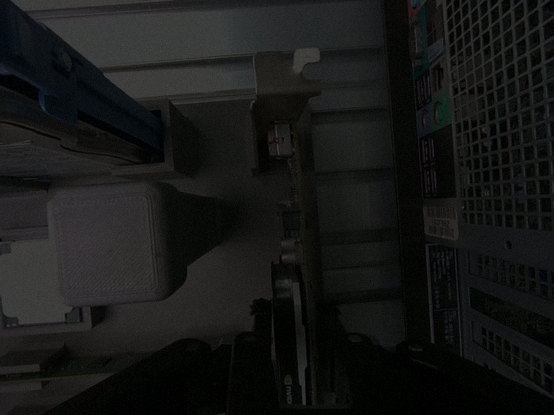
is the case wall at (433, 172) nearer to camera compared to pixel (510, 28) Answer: Nope
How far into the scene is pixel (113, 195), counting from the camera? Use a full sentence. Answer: The depth of pixel (113, 195) is 77 mm.
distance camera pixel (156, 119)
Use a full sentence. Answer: Along the camera's viewing axis, pixel (156, 119) is 169 mm out.
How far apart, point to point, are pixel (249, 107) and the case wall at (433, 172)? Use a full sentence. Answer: The distance from pixel (249, 107) to the case wall at (433, 172) is 117 mm.
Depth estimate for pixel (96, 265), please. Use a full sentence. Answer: Measured from the camera, pixel (96, 265) is 77 mm away.
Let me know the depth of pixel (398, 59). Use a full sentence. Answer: Pixel (398, 59) sits 201 mm from the camera.
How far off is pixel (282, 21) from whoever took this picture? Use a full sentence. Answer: In camera coordinates, pixel (282, 21) has a depth of 219 mm.
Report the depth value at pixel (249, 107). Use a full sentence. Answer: The image puts pixel (249, 107) at a depth of 217 mm.
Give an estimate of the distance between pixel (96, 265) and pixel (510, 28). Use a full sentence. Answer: A string stretched from pixel (96, 265) to pixel (510, 28) would measure 156 mm.
